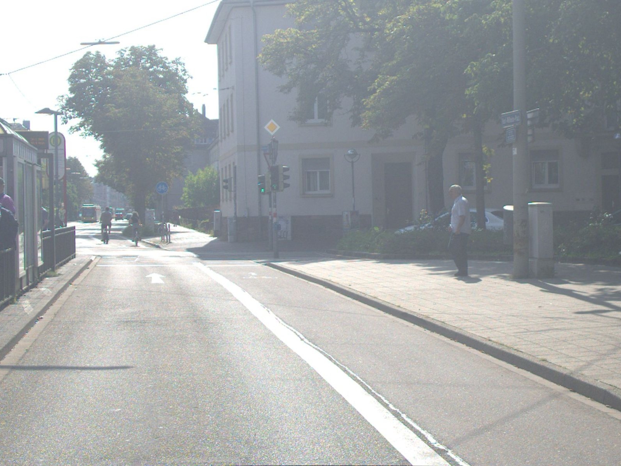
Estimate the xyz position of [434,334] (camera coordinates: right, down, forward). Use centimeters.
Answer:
(150, 123, 1611)

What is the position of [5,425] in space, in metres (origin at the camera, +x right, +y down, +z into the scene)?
(-2.16, 1.35, 9.43)

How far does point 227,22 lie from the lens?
62.6m

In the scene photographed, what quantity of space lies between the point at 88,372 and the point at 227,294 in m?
10.7

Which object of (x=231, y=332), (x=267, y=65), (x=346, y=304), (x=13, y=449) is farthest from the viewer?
(x=267, y=65)

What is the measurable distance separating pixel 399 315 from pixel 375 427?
9805 millimetres

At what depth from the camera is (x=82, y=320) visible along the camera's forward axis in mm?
17760

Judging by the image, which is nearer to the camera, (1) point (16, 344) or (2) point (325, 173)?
(1) point (16, 344)

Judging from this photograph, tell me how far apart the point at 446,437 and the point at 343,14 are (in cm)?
4111

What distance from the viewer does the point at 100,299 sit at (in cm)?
2180

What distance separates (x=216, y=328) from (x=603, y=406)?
719 cm

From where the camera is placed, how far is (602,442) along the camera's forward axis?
9003mm

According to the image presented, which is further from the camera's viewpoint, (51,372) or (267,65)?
(267,65)

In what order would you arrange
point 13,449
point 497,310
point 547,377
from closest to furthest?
point 13,449 < point 547,377 < point 497,310

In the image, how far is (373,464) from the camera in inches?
321

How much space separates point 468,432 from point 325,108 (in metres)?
47.6

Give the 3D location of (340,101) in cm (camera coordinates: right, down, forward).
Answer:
(115, -501, 5089)

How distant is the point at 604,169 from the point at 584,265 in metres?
26.0

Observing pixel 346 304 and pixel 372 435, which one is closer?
pixel 372 435

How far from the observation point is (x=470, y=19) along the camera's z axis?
31.9 meters

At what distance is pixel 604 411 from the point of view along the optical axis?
10.2m

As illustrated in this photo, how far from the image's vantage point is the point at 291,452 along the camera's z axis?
848 centimetres

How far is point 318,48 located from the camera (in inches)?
2001
